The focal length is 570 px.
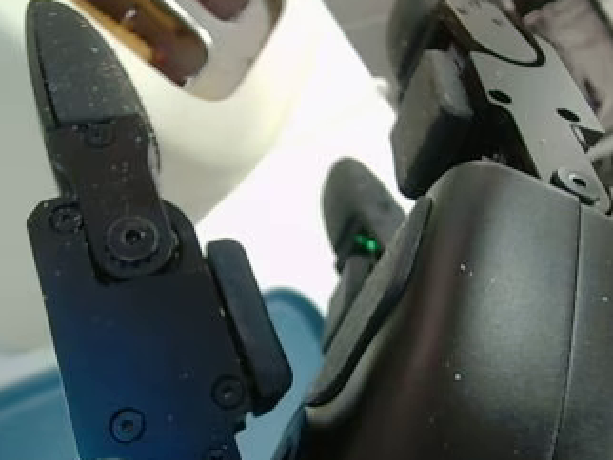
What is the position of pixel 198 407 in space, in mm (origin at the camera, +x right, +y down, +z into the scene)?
(-13, 22, 69)

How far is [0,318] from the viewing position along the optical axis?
198 millimetres

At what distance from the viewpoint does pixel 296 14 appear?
0.650ft

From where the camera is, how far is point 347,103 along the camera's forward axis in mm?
458

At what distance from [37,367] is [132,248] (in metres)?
0.18

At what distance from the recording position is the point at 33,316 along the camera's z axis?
195mm

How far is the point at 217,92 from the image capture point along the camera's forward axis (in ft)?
0.51

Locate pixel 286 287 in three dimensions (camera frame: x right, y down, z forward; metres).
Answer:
(-0.012, 0.033, 0.325)

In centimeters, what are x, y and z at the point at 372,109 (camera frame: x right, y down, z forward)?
(5.3, -9.6, 48.0)

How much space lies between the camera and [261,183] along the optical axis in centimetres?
35.6

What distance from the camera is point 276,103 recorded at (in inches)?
6.62

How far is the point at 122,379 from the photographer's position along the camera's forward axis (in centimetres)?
6.9

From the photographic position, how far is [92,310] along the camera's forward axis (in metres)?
0.07
